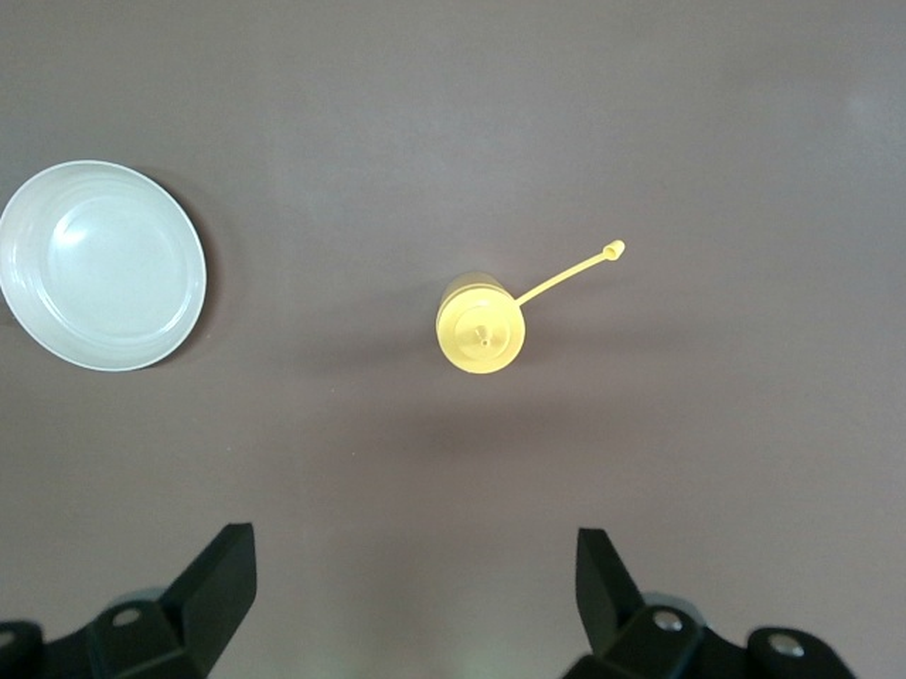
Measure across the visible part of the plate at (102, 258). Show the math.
Actual size ≈ 19.8 cm
Opposite edges: (103, 161), (103, 369)
Apparent size = 369 - 161 = 208 px
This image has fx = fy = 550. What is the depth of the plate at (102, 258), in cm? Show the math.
Distance from the camera = focal length · actual size / apparent size = 550 · 19.8 / 208 = 52.4 cm
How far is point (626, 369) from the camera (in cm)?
55.6
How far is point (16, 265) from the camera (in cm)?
52.0
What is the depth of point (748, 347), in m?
0.55
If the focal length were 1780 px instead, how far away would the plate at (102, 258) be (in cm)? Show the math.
Distance from the camera = focal length · actual size / apparent size = 1780 · 19.8 / 208 = 169.4 cm
